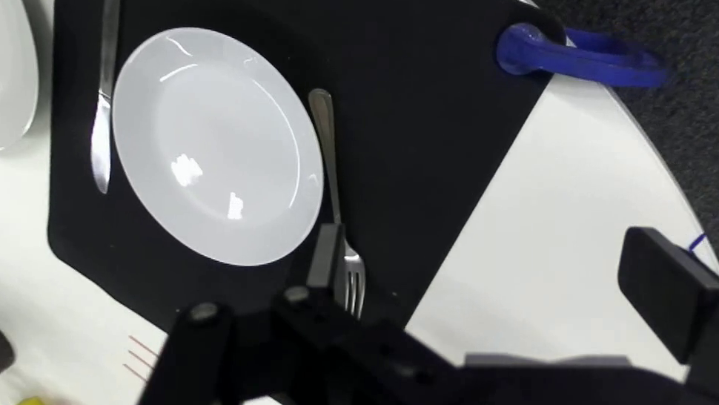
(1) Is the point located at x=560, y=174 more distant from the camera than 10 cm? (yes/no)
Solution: yes
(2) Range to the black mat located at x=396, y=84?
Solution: 33.2 cm
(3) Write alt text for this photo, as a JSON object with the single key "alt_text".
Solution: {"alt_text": "Overhead view of a white plate with a knife and fork on a black mat, with dark gripper parts in the foreground."}
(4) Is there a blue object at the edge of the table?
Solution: Yes, a blue object sits at the table's edge near the top right.
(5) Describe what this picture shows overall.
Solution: A place setting is seen from above, with a white plate between a knife and a fork on a black mat. The mat lies on a white table, and a blue clamp-like object is at the table's edge near a dark floor. Dark gripper parts come into view at the bottom and right, and part of another white dish shows at the left.
